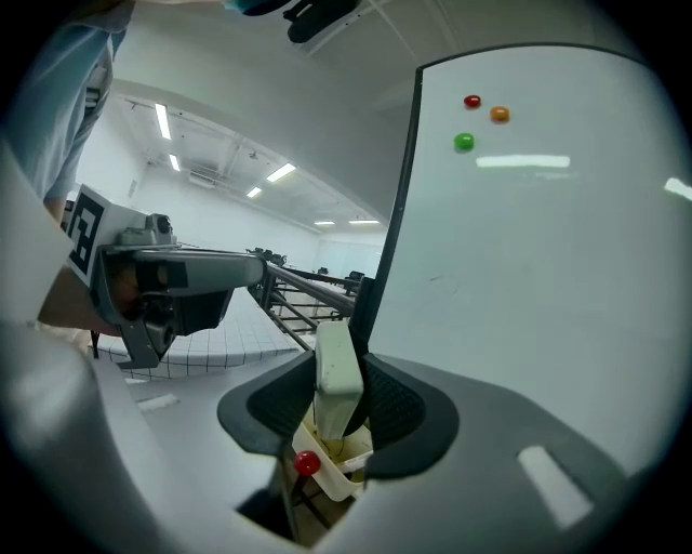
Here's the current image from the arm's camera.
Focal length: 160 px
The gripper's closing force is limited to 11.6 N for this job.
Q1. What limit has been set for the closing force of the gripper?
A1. The closing force is limited to 11.6 N.

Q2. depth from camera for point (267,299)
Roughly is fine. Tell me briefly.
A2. 1.4 m from the camera.

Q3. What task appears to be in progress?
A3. Possibly wiping or tidying a whiteboard.

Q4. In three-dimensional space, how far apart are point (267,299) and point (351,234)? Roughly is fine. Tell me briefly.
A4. 4.0 m

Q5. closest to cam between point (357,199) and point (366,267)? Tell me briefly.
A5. Going with point (357,199).

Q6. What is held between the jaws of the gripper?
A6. A pale, off-white block.

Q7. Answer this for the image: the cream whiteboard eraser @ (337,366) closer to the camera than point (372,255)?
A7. Yes

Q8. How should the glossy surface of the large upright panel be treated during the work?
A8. Gently, to avoid scratching it.

